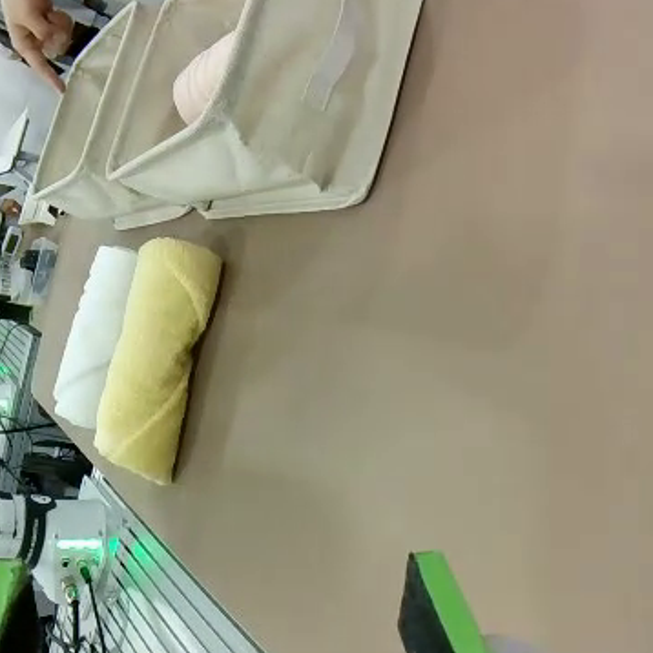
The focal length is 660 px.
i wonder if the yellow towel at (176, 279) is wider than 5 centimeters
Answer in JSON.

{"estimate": true}

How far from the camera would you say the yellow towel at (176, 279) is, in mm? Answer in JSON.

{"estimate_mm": 580}

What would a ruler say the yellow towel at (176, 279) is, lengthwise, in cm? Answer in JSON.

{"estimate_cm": 21.0}

